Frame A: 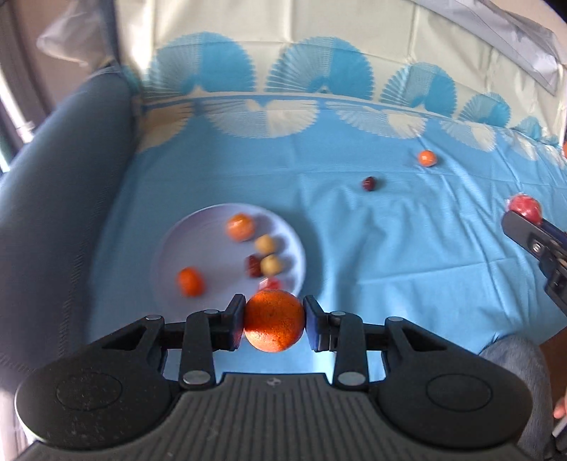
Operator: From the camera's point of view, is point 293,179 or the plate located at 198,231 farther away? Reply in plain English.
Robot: Between the plate located at 198,231 and point 293,179, the more distant from the lens is point 293,179.
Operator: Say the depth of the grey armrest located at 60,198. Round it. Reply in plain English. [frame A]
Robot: The grey armrest located at 60,198 is at a depth of 27 cm.
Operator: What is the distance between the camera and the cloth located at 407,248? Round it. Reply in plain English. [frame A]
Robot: The photo places the cloth located at 407,248 at a depth of 36 cm.
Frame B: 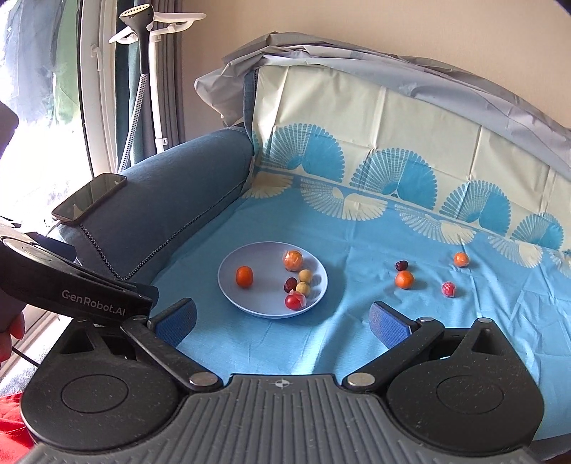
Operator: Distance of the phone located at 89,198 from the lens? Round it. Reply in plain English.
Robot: The estimated depth of the phone located at 89,198 from the camera is 37 cm.
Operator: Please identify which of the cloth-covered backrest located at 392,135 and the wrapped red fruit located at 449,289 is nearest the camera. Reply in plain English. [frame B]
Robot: Looking at the cloth-covered backrest located at 392,135 and the wrapped red fruit located at 449,289, the camera sits closer to the wrapped red fruit.
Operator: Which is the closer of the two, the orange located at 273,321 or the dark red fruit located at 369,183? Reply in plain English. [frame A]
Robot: Between the dark red fruit located at 369,183 and the orange located at 273,321, the nearer to the camera turns out to be the orange.
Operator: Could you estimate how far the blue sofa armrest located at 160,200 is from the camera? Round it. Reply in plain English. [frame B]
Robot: From the lens, the blue sofa armrest located at 160,200 is about 47 cm away.
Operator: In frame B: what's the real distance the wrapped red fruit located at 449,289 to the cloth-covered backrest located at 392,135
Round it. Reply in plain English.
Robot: In the real scene, the wrapped red fruit located at 449,289 and the cloth-covered backrest located at 392,135 are separated by 45 cm, point to point.
